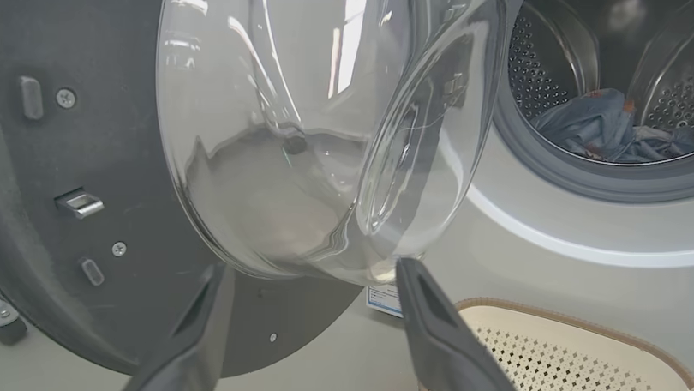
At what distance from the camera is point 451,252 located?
0.62m

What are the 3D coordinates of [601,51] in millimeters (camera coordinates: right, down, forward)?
(421, -239, 740)

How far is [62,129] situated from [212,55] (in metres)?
0.07

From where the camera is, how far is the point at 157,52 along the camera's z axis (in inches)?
7.27

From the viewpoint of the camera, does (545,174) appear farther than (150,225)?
Yes

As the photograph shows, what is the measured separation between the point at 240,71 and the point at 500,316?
1.793 feet

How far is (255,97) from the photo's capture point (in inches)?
7.92

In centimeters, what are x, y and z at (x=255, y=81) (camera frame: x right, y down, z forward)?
(-4.4, -5.4, 19.9)

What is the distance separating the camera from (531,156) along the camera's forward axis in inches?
21.65

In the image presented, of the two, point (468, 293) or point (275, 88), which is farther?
point (468, 293)

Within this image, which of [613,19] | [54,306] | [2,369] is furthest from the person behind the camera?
[613,19]

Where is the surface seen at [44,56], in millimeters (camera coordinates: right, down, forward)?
(-114, -53, 148)

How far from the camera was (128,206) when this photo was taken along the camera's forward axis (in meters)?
0.19

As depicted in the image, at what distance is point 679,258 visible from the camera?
539 millimetres

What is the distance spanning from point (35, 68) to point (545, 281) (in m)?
0.60

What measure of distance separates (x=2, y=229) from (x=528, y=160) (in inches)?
21.50

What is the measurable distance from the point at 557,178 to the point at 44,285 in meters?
0.56

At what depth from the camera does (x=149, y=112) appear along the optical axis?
0.621 ft

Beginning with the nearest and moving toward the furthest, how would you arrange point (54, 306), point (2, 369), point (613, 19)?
point (54, 306), point (2, 369), point (613, 19)

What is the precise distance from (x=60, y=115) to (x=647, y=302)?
674mm

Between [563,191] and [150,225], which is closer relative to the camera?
[150,225]

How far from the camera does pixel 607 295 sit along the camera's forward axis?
1.889 feet

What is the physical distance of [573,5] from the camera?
0.73 m
